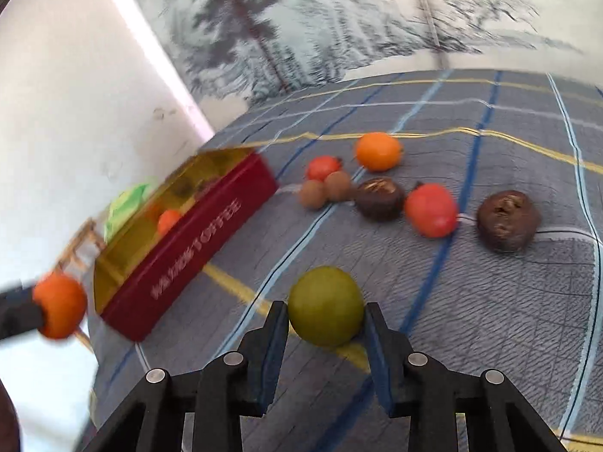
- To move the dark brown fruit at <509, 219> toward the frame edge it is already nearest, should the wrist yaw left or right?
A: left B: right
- A: left
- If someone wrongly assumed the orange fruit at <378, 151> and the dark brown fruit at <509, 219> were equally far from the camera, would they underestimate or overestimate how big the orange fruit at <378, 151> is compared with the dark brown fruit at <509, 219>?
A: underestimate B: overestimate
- A: underestimate
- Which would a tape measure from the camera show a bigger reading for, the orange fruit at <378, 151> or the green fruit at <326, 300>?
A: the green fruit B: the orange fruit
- B: the orange fruit
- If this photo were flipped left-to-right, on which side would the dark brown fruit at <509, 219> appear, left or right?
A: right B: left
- B: left
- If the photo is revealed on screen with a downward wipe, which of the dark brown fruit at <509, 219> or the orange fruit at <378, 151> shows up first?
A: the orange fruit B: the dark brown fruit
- A: the orange fruit
